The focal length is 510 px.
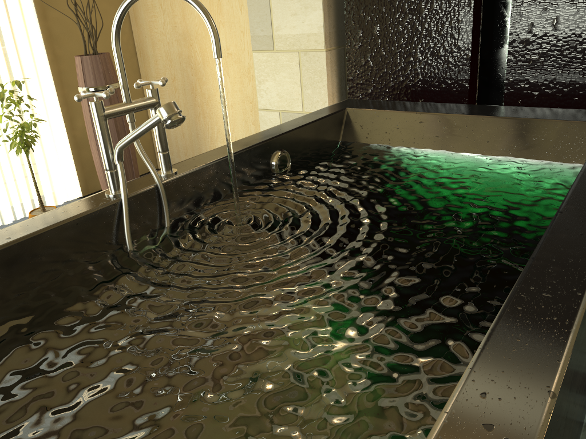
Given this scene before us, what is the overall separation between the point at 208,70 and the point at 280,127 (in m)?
1.81

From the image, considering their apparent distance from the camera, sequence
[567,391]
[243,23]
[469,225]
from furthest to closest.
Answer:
[243,23]
[469,225]
[567,391]

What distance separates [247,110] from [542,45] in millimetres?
1859

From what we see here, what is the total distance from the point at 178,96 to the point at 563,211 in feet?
10.2

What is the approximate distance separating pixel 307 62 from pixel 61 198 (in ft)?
6.41

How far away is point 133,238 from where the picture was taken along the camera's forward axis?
4.11ft

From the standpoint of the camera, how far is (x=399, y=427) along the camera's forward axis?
2.15ft

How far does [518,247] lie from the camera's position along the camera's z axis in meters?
1.07

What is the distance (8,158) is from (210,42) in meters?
1.44

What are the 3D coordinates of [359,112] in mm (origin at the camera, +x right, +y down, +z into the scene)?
(254, -383, 1951)

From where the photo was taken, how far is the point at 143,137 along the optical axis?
3.91 m

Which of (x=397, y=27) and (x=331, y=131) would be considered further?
(x=397, y=27)

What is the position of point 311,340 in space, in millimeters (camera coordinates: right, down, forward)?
(29, 211, 830)

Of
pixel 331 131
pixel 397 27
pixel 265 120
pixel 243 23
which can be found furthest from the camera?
pixel 243 23

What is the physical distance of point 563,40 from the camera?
186 centimetres

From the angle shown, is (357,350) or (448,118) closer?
(357,350)

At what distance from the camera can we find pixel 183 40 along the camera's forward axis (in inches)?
134

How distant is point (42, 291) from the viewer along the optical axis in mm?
1049

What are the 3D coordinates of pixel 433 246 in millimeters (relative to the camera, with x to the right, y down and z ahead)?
(303, 75, 1095)

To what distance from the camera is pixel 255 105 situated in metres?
3.24

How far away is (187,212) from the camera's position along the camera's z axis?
139 cm

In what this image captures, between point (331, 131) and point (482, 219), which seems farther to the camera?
point (331, 131)

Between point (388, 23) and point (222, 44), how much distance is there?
4.41 feet
